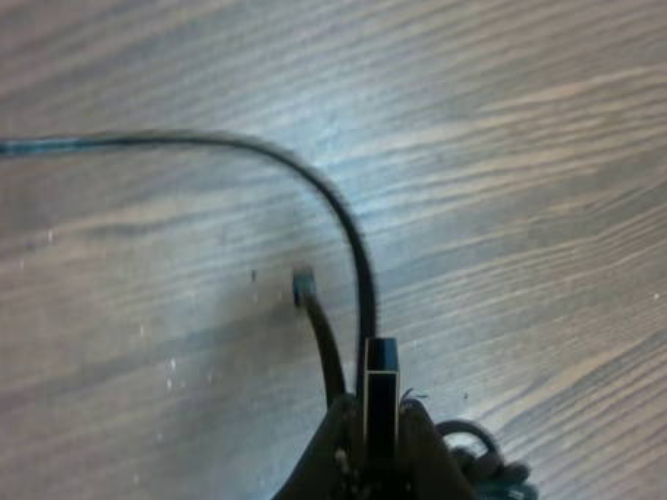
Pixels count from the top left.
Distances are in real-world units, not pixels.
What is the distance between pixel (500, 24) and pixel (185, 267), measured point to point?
22.4 cm.
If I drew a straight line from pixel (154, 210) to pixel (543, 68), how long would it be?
23.4 cm.
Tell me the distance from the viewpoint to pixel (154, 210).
25.8 cm.
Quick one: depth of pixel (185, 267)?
25.9 cm.
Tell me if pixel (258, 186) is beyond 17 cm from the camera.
Yes.
